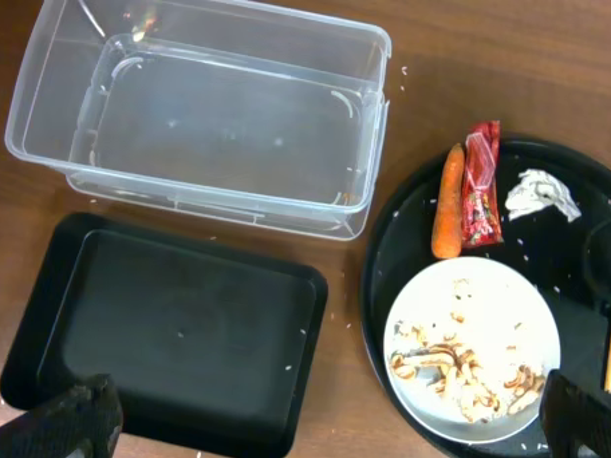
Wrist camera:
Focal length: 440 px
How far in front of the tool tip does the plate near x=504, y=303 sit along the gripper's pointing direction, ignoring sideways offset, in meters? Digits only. 0.318
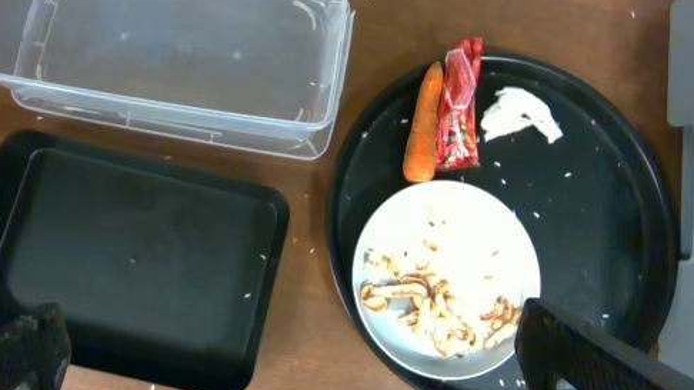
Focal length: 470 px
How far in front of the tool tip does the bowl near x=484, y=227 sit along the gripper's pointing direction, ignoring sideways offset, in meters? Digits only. 0.318
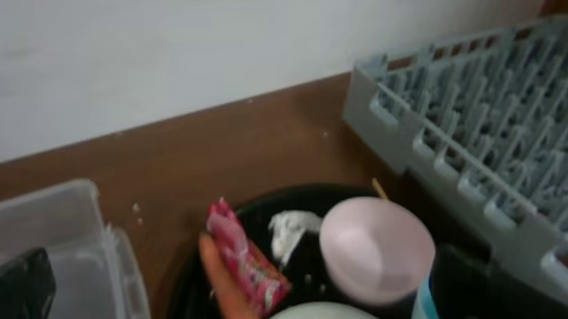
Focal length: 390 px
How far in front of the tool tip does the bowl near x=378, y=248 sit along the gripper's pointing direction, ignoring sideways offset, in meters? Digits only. 0.280
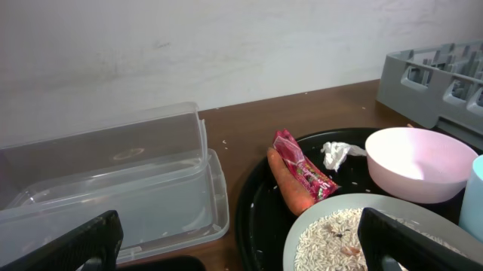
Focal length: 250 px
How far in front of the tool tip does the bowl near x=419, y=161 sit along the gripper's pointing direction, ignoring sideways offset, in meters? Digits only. 0.225
